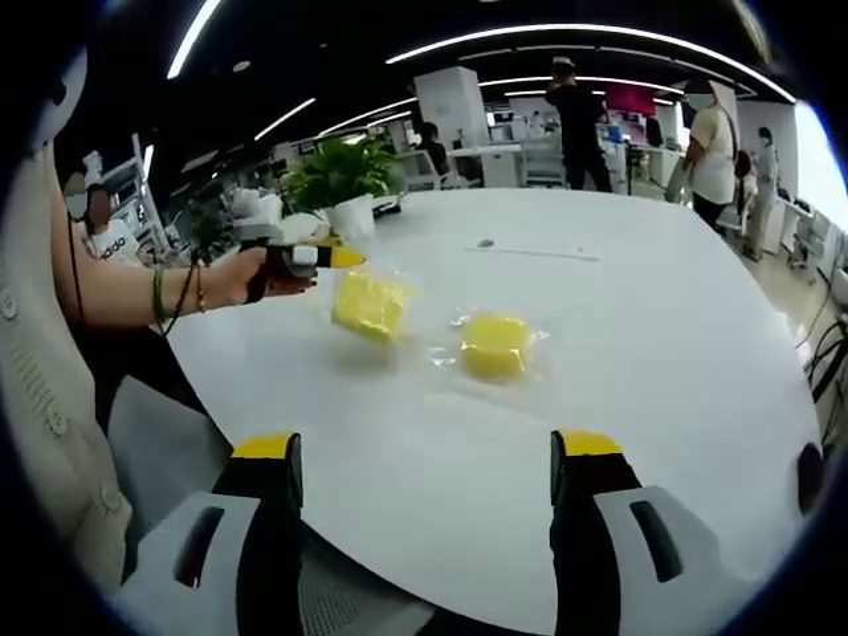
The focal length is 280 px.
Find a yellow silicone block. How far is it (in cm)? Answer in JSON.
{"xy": [496, 341], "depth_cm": 31.0}
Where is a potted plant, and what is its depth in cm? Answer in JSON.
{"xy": [337, 182], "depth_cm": 67.1}
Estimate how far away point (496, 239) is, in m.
0.628
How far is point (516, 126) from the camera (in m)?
4.296
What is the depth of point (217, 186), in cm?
410.1
